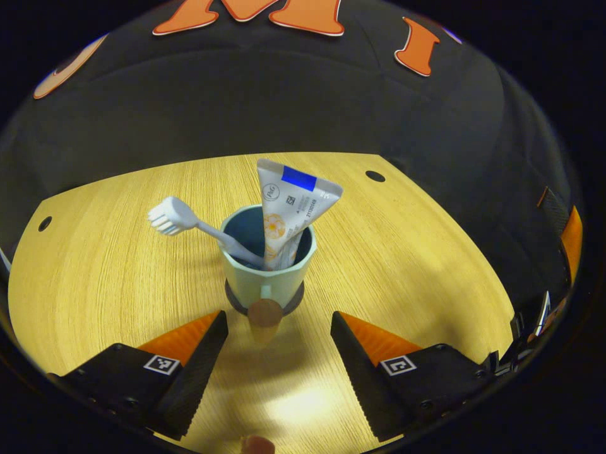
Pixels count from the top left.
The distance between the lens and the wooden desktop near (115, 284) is 20.6 cm.
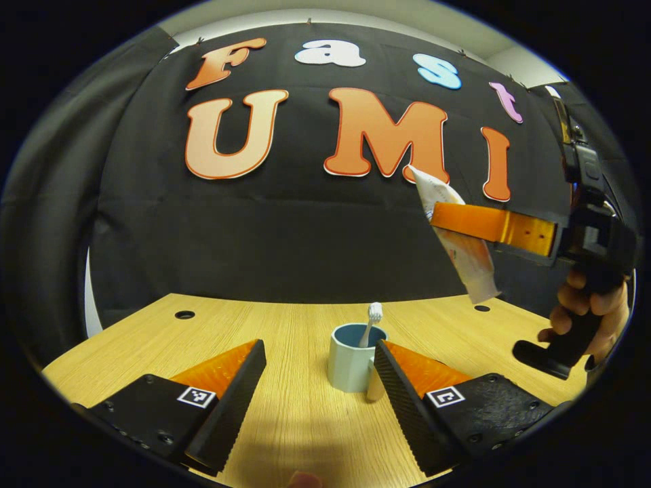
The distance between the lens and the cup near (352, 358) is 24.7 cm.
